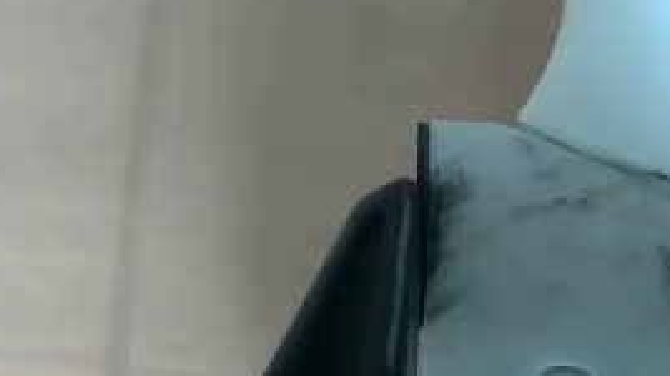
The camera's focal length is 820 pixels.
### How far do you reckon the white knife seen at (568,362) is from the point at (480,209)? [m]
0.025 m

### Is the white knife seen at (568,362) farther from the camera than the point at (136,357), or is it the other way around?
The point at (136,357)

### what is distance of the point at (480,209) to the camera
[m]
0.116 m

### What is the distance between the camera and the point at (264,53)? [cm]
21.0 cm

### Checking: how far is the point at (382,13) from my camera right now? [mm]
208 mm

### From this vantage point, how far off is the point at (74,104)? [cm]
21.4 cm

